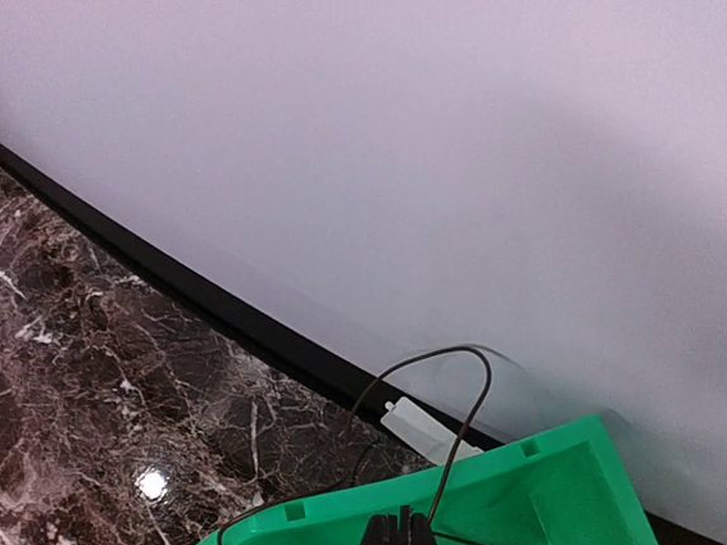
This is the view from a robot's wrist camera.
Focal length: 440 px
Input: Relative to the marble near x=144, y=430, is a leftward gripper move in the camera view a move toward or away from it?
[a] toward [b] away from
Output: a
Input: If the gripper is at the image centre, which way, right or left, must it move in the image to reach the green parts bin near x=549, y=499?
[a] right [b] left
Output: a
